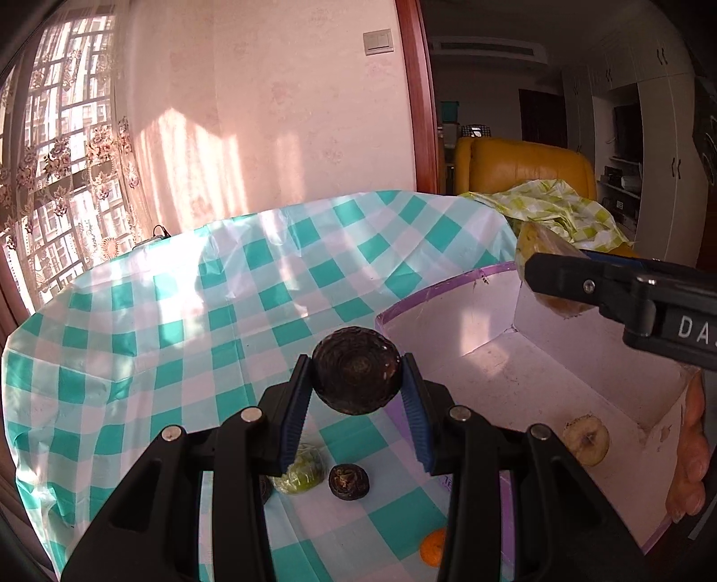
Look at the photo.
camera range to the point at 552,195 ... 961mm.
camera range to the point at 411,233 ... 513mm.
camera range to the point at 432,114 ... 636mm.
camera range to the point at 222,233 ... 523mm.
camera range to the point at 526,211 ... 931mm.
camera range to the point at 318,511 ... 193mm.
